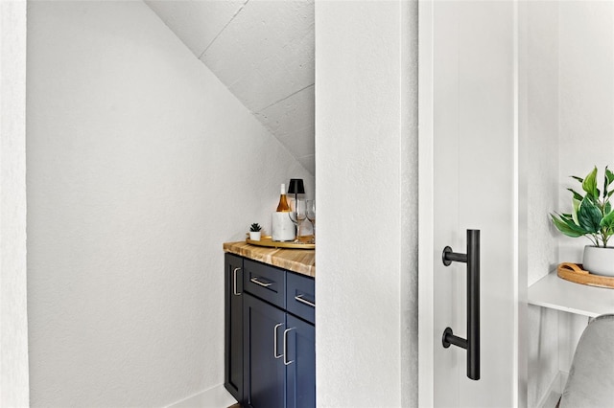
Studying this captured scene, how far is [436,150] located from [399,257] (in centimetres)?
22

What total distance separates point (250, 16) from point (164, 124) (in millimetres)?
664

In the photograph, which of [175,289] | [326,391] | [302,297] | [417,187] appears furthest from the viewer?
[175,289]

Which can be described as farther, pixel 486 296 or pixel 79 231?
pixel 79 231

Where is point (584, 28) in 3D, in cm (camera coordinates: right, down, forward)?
(127, -81, 159)

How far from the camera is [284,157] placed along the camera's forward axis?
6.95 feet

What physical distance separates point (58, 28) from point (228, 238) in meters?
1.19

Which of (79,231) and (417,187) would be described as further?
(79,231)

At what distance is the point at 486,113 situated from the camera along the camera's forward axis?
907 millimetres

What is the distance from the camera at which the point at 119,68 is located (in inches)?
61.6

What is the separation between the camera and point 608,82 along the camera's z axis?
5.16 ft

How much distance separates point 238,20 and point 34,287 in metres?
1.34

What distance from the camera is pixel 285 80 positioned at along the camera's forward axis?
5.24ft

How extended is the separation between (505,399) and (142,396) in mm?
1523

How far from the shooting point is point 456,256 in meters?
0.68

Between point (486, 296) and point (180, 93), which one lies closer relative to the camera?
point (486, 296)

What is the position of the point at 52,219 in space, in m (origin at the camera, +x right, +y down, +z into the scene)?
(-1.03, 0.06, 1.40)

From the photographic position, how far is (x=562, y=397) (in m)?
0.70

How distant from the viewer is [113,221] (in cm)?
155

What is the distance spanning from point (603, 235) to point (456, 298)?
1.01 meters

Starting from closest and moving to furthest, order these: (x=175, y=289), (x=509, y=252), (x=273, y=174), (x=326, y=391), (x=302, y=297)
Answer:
1. (x=326, y=391)
2. (x=509, y=252)
3. (x=302, y=297)
4. (x=175, y=289)
5. (x=273, y=174)

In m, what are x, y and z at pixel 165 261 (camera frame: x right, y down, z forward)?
(-0.69, 0.28, 1.69)

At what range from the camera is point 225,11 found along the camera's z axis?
4.70ft
